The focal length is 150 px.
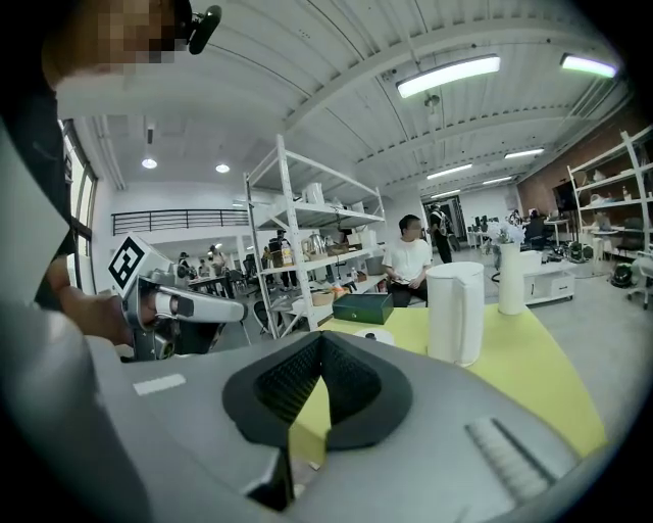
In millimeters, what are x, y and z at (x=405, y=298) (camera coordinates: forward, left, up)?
(1339, -768, -402)

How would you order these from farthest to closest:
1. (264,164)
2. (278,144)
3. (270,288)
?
(270,288) > (264,164) > (278,144)

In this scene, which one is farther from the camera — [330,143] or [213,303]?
[330,143]

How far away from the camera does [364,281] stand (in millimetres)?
1785

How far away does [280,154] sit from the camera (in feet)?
3.172

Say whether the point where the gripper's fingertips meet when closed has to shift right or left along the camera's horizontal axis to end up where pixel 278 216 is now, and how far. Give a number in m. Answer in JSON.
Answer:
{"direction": "left", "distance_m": 0.349}

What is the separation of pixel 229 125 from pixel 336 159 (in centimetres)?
207.9

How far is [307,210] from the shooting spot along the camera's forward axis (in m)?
1.178

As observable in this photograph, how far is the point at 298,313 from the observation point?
111.8 cm

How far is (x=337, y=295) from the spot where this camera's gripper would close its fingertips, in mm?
1173

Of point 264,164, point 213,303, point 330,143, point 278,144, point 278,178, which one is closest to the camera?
point 213,303

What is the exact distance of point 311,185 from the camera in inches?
52.19

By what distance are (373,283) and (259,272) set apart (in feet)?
4.118

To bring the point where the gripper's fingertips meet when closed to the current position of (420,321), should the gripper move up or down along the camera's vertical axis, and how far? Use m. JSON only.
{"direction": "down", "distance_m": 0.190}

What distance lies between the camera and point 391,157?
270.3cm

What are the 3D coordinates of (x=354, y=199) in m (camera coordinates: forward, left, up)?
(2.538, -0.518, 0.972)

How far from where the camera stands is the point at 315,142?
2215 millimetres

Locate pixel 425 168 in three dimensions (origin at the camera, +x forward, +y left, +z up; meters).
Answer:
(3.569, -2.877, 2.500)

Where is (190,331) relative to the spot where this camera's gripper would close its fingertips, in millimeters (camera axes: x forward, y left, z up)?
(43, 165, -43)

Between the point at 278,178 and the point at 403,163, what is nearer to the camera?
the point at 278,178

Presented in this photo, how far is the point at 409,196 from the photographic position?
16.271ft

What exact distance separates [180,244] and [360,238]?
653.1cm

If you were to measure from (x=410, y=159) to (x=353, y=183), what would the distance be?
2.653m

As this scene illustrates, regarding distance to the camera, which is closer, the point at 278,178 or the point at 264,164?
the point at 264,164

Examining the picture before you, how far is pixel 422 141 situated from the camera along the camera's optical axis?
2.212 meters

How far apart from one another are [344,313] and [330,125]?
248.9 centimetres

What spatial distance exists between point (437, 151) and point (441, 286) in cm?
424.8
